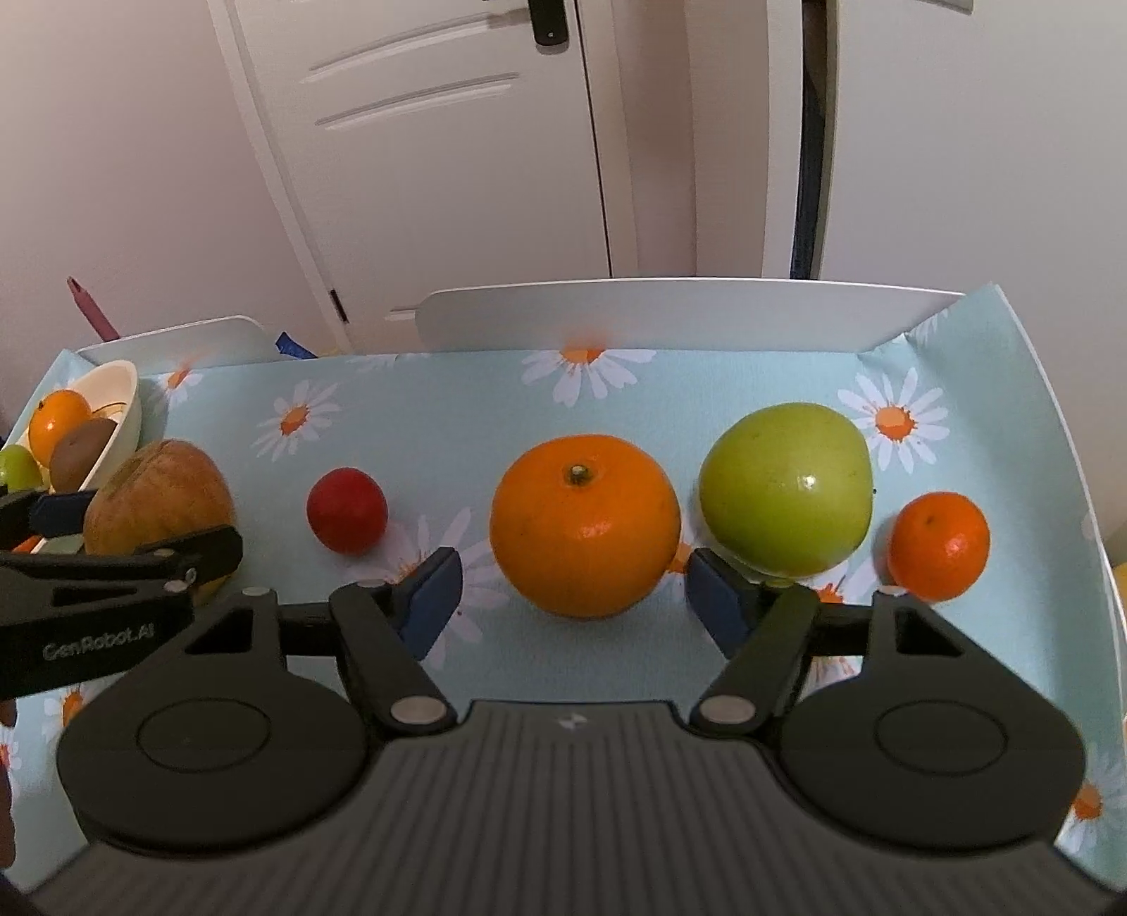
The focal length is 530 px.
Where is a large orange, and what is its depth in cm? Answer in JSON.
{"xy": [585, 525], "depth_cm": 14.2}
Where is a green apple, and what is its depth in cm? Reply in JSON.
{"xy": [786, 487], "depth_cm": 13.7}
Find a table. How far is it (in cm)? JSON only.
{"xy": [458, 430], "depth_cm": 23.0}
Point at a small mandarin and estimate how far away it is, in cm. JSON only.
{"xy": [937, 547], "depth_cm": 13.1}
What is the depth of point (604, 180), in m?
1.028
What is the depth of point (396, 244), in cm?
121.4
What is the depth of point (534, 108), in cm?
92.2
